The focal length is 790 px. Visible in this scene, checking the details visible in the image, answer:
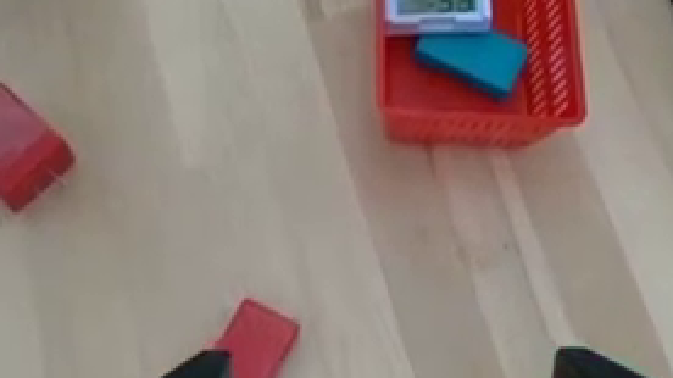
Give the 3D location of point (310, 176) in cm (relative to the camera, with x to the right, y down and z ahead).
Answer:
(-1.5, -0.7, 46.7)

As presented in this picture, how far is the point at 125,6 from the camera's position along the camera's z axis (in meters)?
0.503

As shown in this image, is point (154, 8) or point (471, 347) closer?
point (471, 347)

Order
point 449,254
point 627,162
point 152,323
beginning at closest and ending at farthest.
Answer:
point 152,323, point 449,254, point 627,162

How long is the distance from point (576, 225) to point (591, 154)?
48 millimetres

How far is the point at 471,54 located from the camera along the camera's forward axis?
0.486 metres

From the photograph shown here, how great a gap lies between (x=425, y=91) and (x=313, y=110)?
0.230 feet

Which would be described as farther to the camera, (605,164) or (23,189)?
(605,164)

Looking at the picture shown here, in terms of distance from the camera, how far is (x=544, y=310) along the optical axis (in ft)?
1.464

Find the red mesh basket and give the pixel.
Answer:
[459,125]

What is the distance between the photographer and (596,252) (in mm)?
463

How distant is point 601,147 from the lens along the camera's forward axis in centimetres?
49.0

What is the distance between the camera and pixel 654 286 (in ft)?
1.499

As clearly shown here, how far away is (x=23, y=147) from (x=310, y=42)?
0.183 meters

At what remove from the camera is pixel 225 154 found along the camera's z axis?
1.538 ft

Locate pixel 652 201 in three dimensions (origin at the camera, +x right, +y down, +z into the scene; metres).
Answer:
(0.190, 0.008, 0.478)

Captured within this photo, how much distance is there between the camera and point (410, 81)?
0.495m

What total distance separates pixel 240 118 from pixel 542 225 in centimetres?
19.0
